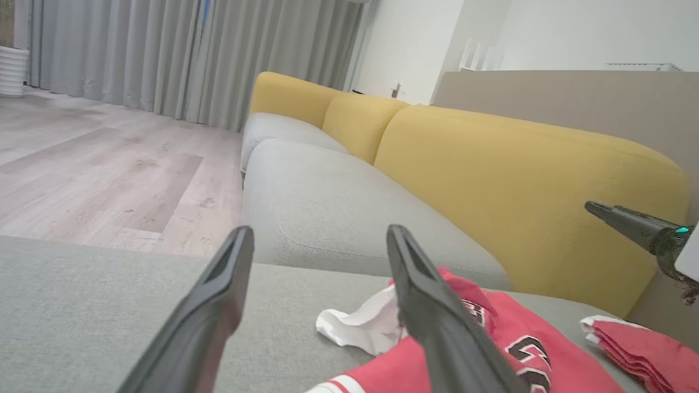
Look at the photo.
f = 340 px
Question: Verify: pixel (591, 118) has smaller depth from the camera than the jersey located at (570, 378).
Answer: no

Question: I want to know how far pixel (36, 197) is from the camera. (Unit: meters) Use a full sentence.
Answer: The depth of pixel (36, 197) is 1.073 m.

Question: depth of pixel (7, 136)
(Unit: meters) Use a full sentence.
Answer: The distance from the camera to pixel (7, 136) is 1.518 m.

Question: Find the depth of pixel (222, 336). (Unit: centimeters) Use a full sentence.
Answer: The camera is separated from pixel (222, 336) by 7.2 cm.

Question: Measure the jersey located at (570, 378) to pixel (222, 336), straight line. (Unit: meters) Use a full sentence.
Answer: The distance separating the jersey located at (570, 378) and pixel (222, 336) is roughly 0.373 m.

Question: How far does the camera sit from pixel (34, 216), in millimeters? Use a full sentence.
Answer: Relative to the camera, pixel (34, 216) sits at a depth of 969 mm.

